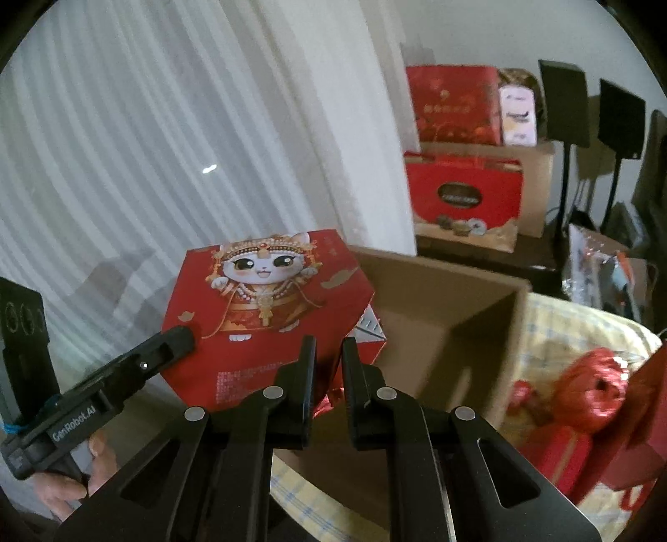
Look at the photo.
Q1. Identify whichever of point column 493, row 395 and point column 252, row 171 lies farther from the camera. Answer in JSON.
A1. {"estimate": "point column 252, row 171"}

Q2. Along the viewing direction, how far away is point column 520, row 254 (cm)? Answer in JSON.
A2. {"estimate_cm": 54.1}

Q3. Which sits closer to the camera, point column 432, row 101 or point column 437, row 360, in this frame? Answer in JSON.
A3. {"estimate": "point column 437, row 360"}

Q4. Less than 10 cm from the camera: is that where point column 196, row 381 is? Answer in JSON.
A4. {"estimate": false}

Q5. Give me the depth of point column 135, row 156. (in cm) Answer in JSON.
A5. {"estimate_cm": 25.6}

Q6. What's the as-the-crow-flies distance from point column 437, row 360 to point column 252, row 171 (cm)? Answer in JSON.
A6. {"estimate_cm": 36.8}

